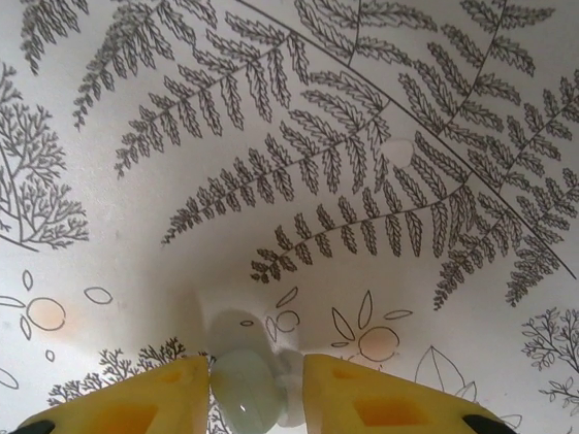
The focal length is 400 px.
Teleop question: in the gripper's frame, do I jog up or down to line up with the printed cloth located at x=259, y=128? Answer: up
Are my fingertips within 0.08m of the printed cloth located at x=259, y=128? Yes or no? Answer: yes
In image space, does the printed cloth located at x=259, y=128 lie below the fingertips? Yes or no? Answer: no
